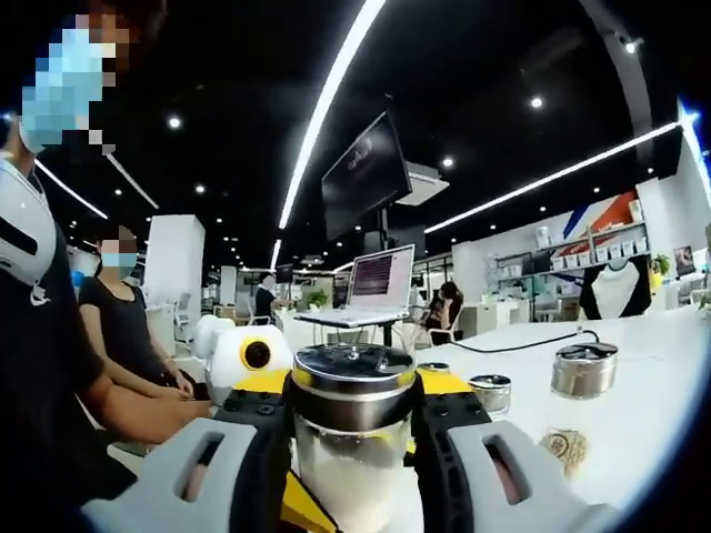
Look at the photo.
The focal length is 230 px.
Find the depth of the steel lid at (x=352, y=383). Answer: 0.08 meters
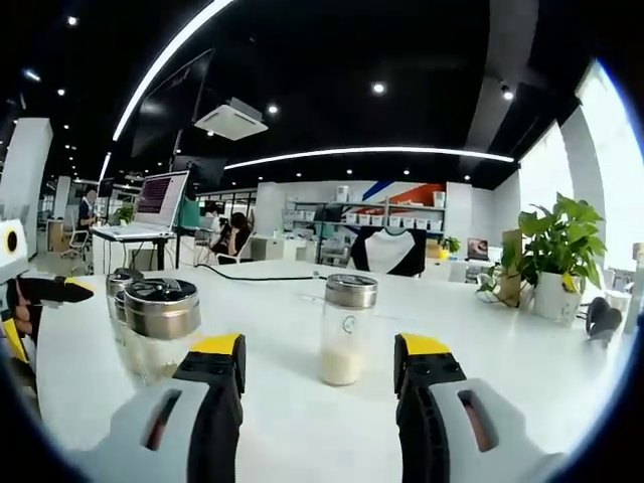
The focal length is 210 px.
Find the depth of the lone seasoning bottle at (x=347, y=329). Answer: 0.19 meters
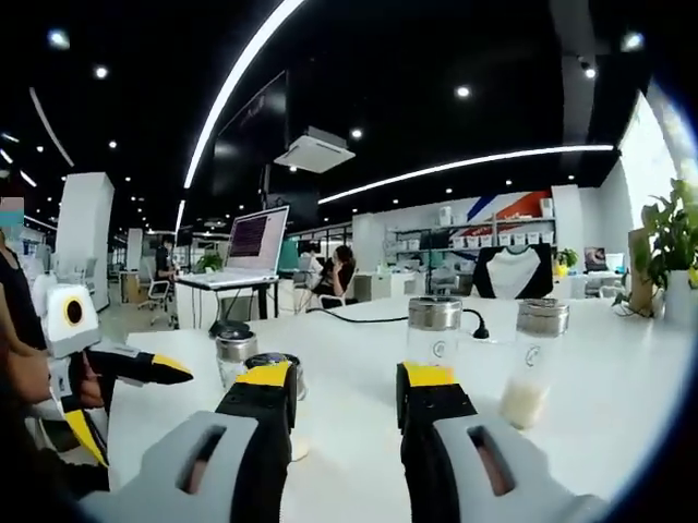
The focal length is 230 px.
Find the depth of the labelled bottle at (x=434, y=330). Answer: 0.19 meters
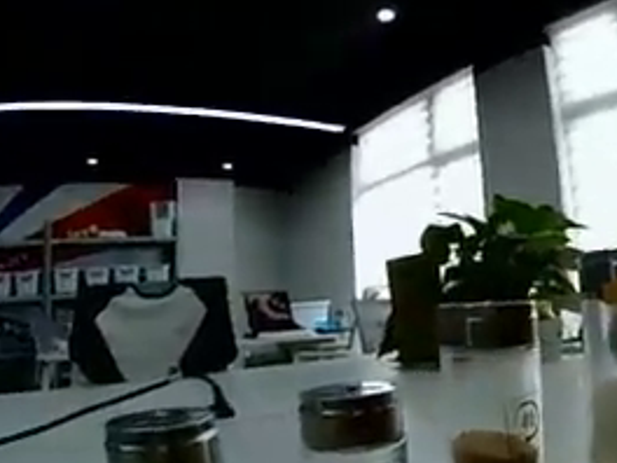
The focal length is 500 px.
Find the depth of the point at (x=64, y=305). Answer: 4.43 meters
